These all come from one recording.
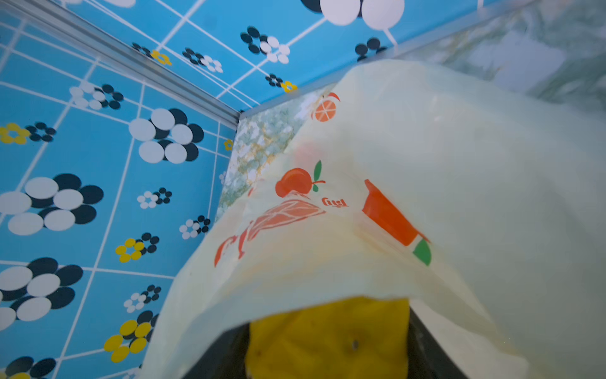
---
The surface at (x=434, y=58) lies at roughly 26 centimetres from the camera.
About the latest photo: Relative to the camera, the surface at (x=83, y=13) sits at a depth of 38 centimetres.
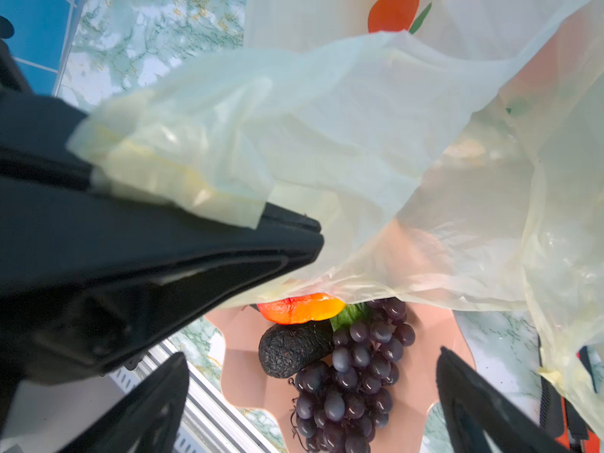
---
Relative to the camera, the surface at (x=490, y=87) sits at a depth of 10 centimetres.
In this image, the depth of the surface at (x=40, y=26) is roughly 41 centimetres.
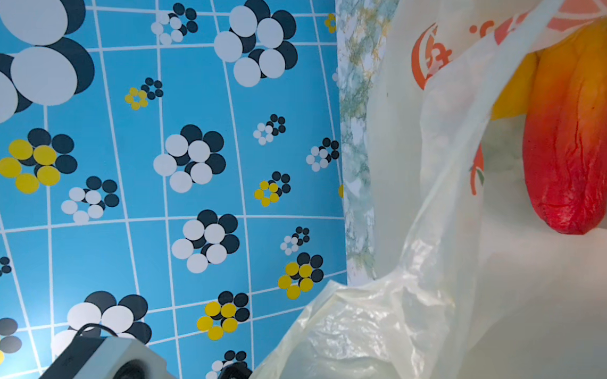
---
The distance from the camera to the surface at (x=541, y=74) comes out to 20 centimetres.
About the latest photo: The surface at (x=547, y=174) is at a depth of 20 centimetres.
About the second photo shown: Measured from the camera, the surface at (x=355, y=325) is 23 centimetres away.
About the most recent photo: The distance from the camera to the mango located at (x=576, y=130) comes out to 18 centimetres.
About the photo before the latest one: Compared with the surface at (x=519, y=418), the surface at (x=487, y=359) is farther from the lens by 19 centimetres.
